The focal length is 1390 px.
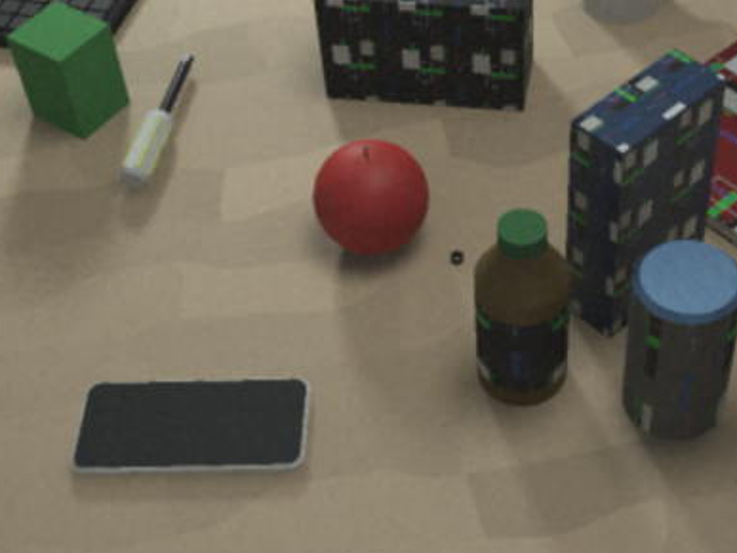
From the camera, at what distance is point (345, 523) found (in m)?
0.848

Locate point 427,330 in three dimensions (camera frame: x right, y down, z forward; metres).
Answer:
(0.040, 0.037, 0.946)

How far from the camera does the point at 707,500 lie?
836 millimetres

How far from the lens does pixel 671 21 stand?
115.0 cm

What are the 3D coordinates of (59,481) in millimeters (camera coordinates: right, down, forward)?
(-194, 129, 888)

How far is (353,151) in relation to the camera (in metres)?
0.962

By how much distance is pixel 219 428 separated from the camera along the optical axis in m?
0.895

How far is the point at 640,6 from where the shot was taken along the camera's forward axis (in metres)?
1.140

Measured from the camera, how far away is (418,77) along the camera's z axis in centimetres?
108.2

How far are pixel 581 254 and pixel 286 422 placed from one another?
0.219 metres

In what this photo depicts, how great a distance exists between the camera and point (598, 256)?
880 mm

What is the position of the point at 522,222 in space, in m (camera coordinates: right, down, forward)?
(0.091, -0.032, 0.817)

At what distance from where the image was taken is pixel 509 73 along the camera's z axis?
3.481 ft
